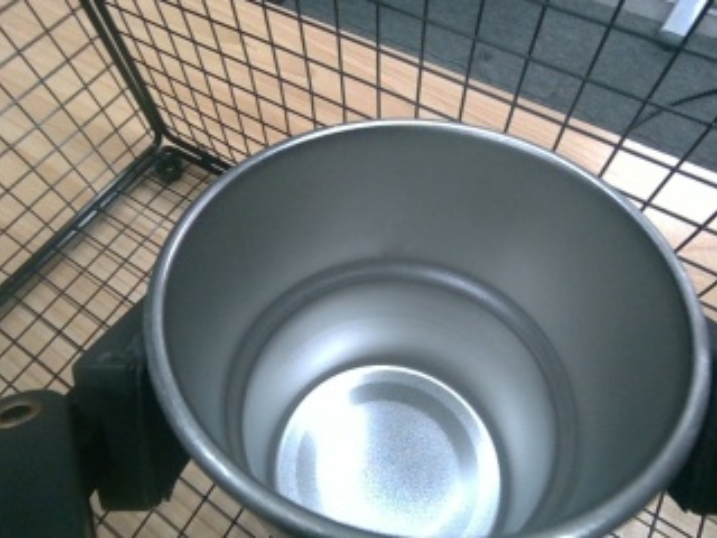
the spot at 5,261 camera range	220mm
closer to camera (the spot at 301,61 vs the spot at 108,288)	The spot at 108,288
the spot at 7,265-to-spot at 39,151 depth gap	34mm
